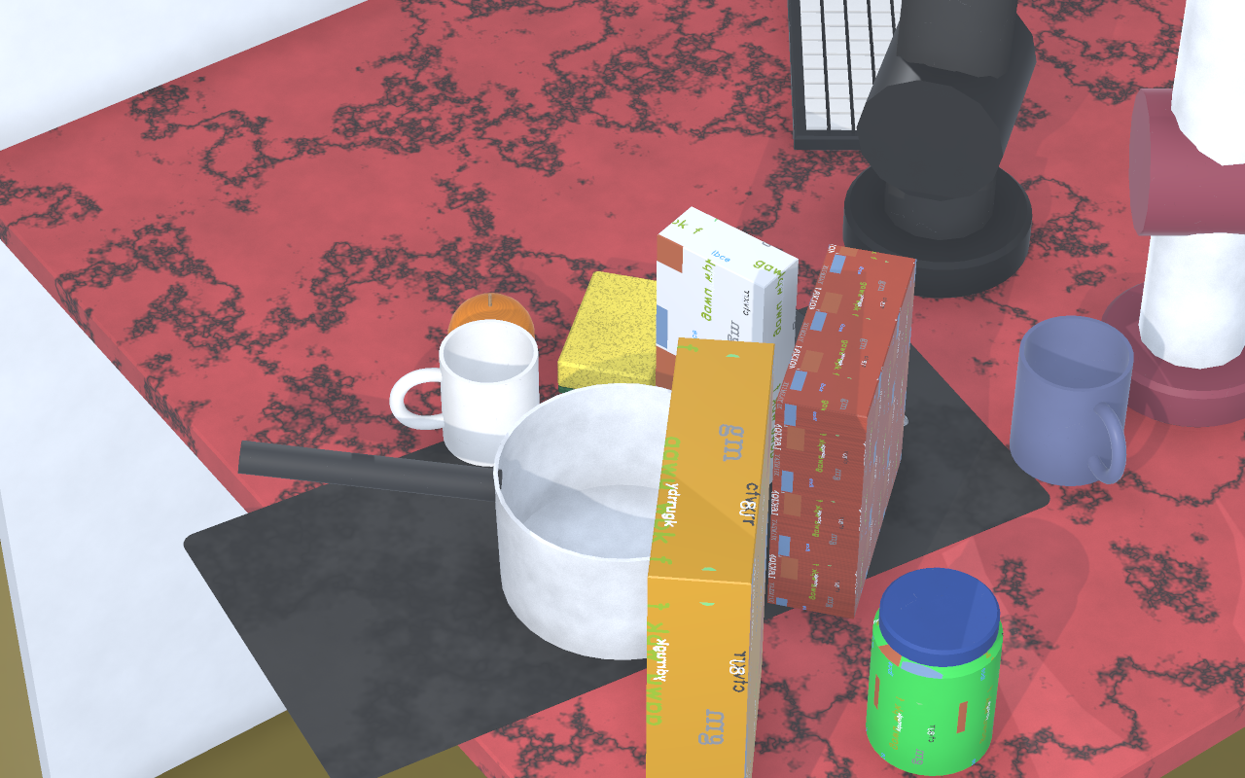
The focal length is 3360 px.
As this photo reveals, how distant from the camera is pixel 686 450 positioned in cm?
195.2

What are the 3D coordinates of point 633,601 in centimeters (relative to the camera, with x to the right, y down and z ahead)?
(0.7, 13.8, 218.4)

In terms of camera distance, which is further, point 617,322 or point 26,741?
point 26,741

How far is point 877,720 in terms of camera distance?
7.011 feet

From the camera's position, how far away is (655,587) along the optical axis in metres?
1.882

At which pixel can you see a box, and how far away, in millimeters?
(839, 430), 2138 millimeters

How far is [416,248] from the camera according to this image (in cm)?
253.3

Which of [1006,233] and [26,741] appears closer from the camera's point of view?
[1006,233]

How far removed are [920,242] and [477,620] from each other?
47.5cm

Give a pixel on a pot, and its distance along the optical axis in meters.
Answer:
[559, 492], 2.327 meters

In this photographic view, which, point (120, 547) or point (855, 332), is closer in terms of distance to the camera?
point (855, 332)

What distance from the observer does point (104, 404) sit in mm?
2848

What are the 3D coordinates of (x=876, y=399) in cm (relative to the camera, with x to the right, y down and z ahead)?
(16.3, 0.7, 215.7)

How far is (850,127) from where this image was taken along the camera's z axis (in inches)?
102.94

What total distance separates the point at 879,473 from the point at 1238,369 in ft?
1.000

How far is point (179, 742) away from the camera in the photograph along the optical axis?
3.164m

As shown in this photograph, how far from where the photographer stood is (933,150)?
2409mm

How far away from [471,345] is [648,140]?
0.335m

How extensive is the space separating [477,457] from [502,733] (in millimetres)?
251
